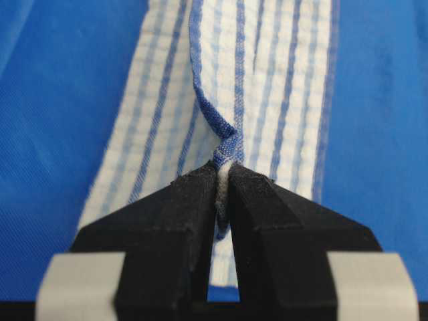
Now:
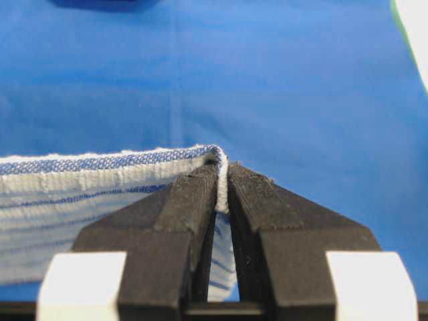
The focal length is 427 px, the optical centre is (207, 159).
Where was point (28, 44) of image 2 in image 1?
out of view
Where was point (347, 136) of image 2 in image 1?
out of view
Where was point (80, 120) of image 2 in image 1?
out of view
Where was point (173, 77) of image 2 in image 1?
out of view
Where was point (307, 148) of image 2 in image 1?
out of view
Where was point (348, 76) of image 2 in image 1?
out of view
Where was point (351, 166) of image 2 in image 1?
out of view
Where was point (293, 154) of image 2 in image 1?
out of view
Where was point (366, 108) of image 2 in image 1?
out of view
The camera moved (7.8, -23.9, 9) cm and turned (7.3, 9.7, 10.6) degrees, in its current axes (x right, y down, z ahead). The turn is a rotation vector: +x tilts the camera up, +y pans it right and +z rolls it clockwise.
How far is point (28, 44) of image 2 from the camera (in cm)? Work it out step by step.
Match in image 1: out of view, so can't triangulate
Depth by eye ≈ 37.4 cm
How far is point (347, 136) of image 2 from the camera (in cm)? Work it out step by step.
Match in image 1: out of view, so can't triangulate
Depth by eye ≈ 37.2 cm
